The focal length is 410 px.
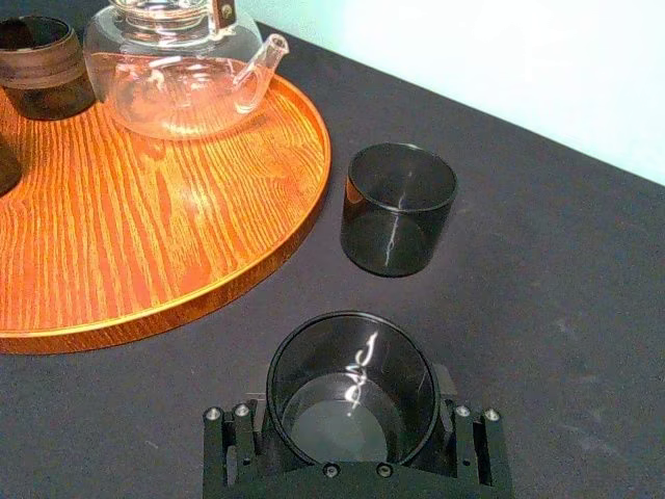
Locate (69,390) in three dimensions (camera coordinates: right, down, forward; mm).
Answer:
(-133, 67, 203)

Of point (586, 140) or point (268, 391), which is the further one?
point (586, 140)

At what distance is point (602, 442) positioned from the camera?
0.202 m

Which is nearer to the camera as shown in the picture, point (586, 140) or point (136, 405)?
point (136, 405)

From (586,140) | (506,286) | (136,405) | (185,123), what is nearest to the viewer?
(136,405)

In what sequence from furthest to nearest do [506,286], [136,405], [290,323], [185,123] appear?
[185,123] → [506,286] → [290,323] → [136,405]

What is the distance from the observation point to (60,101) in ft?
1.112

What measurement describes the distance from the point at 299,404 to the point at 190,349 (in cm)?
7.3

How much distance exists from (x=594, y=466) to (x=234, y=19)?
351mm

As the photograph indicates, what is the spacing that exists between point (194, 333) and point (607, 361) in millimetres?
235

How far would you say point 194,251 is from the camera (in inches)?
10.44

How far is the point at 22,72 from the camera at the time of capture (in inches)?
12.29

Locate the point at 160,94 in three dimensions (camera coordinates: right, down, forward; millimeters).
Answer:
(-130, -120, 302)

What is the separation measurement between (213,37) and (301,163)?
110mm

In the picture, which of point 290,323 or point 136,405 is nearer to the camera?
point 136,405

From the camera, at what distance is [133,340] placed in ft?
0.727

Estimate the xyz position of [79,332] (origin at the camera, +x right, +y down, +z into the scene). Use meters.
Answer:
(-0.128, 0.038, 0.204)

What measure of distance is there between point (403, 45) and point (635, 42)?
20.6 cm

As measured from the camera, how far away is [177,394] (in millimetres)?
205

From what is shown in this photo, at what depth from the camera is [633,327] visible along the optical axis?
24.8 centimetres

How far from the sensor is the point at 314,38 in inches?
19.56

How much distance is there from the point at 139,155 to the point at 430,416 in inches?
11.52

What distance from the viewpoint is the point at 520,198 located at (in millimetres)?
324
